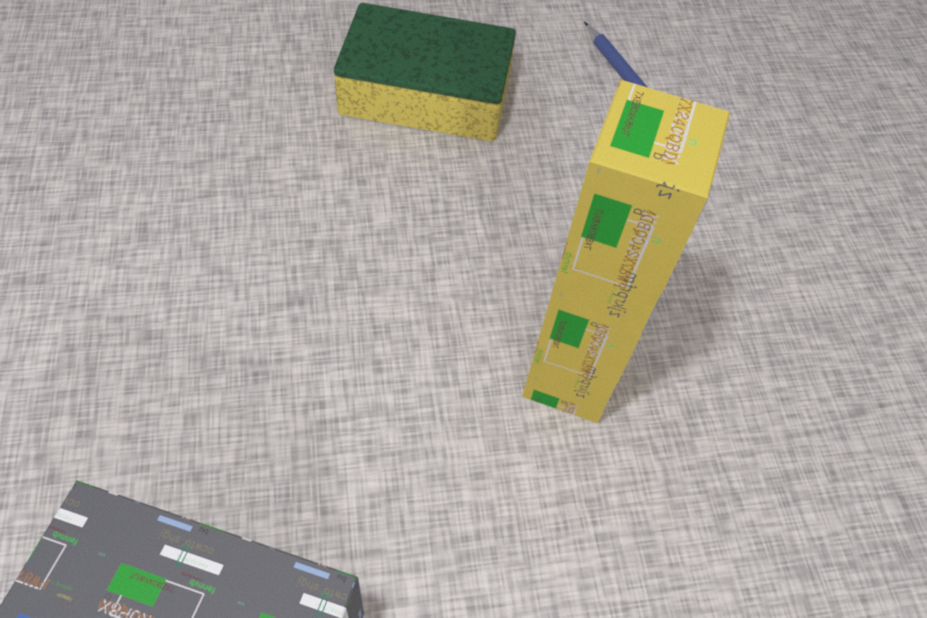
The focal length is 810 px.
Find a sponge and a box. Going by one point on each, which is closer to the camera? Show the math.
Sponge: pixel (424, 71), depth ~ 53.1 cm
Box: pixel (623, 242), depth ~ 32.0 cm
Compare the depths: 32.0 < 53.1
Closer to the camera: box
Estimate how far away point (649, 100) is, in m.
0.31
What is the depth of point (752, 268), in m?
0.51
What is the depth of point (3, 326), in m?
0.46
